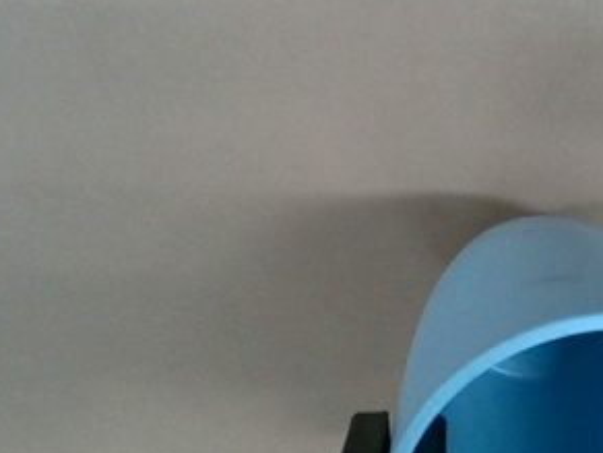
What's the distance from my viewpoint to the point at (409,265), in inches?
about 9.4 in
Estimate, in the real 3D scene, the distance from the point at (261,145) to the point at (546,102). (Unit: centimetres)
about 8.2 cm
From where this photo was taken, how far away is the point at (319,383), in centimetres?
about 25.6 cm
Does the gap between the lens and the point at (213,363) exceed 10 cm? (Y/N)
Y
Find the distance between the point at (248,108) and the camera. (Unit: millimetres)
about 230 mm
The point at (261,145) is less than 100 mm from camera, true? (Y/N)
N
